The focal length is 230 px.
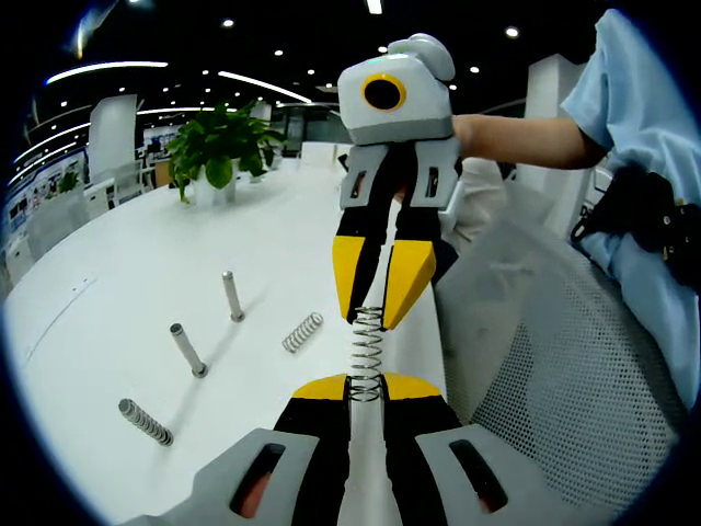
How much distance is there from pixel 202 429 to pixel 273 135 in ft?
2.082

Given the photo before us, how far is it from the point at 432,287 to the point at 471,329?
107mm

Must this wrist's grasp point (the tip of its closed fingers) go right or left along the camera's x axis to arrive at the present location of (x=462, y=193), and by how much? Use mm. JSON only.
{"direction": "right", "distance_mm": 61}

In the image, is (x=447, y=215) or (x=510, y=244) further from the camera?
(x=510, y=244)

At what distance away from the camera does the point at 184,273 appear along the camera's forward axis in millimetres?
285

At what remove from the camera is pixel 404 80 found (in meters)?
0.106

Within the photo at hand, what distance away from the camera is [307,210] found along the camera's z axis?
57.6 cm

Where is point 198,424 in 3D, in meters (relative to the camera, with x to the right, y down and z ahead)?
(-0.131, 0.130, 0.121)

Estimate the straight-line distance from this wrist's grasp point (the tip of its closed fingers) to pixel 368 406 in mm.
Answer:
82

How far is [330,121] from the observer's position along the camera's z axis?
16.337 feet

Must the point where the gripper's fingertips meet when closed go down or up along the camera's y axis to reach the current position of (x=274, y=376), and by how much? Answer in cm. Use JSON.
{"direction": "down", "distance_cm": 4.2}

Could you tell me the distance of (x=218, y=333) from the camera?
8.28 inches

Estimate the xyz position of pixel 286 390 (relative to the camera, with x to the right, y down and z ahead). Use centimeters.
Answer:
(-6.3, 10.8, 17.3)

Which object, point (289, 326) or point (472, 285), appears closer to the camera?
point (289, 326)

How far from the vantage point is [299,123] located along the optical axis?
16.308 ft

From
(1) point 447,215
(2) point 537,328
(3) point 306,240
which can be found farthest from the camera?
(3) point 306,240

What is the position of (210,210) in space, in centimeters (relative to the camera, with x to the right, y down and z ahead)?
(-40.4, -14.8, 52.5)

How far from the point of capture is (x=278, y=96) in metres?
4.642

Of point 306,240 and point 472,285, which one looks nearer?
point 472,285

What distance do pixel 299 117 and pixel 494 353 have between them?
6.334 metres

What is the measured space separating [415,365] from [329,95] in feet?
21.186

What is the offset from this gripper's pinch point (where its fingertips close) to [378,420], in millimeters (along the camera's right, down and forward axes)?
(12, 68, 44)

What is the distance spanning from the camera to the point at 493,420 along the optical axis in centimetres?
15.7

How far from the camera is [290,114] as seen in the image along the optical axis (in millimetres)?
4876

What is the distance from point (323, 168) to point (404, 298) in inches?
53.26

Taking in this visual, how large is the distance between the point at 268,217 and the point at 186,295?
30.6 centimetres

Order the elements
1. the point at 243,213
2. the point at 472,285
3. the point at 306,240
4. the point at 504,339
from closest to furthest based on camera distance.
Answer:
the point at 504,339 < the point at 472,285 < the point at 306,240 < the point at 243,213
